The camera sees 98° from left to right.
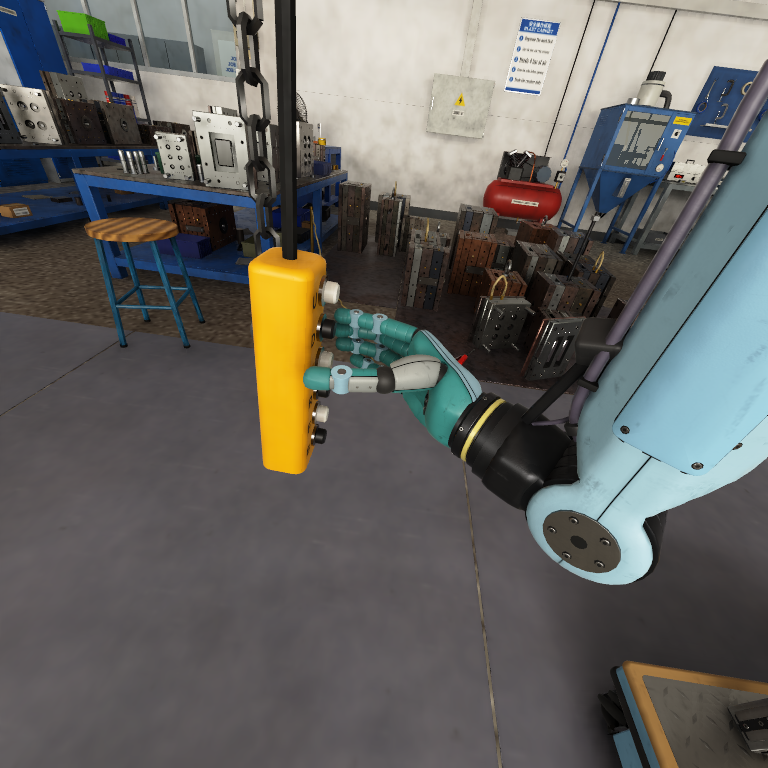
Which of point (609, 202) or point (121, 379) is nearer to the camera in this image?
point (121, 379)

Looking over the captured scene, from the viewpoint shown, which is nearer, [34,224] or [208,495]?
[208,495]

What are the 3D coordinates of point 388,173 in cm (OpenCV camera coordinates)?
(6.3, -296.5, 466.9)

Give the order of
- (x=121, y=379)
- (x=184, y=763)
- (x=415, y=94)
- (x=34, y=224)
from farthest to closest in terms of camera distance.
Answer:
(x=415, y=94), (x=34, y=224), (x=121, y=379), (x=184, y=763)

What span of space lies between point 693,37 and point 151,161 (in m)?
5.95

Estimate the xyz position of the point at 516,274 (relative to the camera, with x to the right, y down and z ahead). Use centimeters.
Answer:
(79.0, -65.3, 197.6)

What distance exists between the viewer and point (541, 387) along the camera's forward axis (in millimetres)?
1525

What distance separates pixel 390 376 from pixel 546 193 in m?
5.07

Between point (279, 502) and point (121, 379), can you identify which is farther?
point (121, 379)

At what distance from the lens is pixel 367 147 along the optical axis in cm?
451.9

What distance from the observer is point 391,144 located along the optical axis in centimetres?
447.3

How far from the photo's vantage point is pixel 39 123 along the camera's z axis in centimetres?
241.7

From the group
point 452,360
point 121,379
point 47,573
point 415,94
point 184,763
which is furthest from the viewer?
point 415,94

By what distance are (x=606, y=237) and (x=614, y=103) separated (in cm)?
153.4

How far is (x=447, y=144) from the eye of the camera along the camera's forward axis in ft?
14.47

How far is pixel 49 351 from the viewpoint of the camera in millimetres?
1357

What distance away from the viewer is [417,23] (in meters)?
3.80

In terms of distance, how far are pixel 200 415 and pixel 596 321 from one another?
1.24 meters

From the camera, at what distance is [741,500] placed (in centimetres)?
110.4

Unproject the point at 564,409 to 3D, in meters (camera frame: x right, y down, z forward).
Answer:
(0.768, 0.109, 1.411)

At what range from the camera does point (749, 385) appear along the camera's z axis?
12.9cm

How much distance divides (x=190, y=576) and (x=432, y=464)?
707mm

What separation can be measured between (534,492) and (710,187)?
176mm
